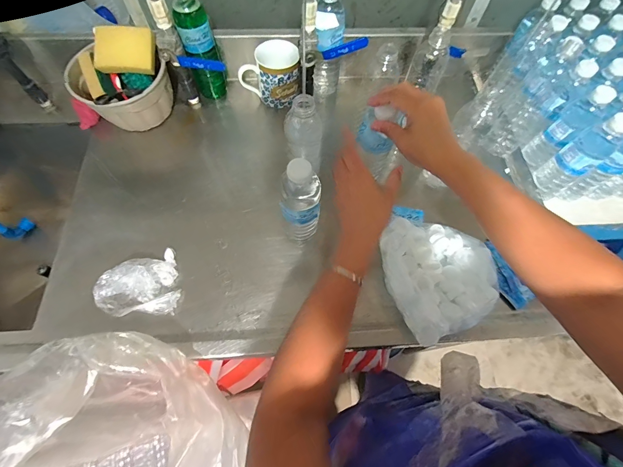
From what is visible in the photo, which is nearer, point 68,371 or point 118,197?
point 68,371

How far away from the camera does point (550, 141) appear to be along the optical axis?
23.36 inches

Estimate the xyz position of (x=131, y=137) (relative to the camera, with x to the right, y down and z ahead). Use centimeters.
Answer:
(-38.9, -20.7, 67.4)

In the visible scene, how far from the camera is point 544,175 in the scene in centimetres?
61.6

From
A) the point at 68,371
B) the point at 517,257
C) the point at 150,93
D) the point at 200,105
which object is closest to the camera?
the point at 517,257

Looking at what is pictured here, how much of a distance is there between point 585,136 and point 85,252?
89.8cm

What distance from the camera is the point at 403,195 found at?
64.1 cm

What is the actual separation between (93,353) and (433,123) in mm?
507

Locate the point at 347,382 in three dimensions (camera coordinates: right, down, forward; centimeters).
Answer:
(14.6, 60.6, 126.6)

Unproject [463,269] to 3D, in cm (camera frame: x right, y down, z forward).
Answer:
(23.8, 5.7, 49.0)

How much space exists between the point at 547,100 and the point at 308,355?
25.16 inches

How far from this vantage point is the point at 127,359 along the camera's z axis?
0.401 metres

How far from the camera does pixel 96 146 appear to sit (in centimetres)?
65.8

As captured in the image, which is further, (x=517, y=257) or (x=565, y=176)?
(x=565, y=176)

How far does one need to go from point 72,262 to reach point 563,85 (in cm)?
92.1

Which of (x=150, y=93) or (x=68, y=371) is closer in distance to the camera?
(x=68, y=371)

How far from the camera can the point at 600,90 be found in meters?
0.508

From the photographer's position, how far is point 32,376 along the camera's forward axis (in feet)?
1.350

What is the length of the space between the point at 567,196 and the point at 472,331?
40.5 cm

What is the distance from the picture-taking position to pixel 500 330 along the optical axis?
504 mm

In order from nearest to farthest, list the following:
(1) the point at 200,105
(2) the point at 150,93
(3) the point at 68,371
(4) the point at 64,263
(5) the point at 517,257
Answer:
(5) the point at 517,257, (3) the point at 68,371, (4) the point at 64,263, (2) the point at 150,93, (1) the point at 200,105

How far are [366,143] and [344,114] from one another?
33.4cm

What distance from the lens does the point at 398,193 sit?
644 mm
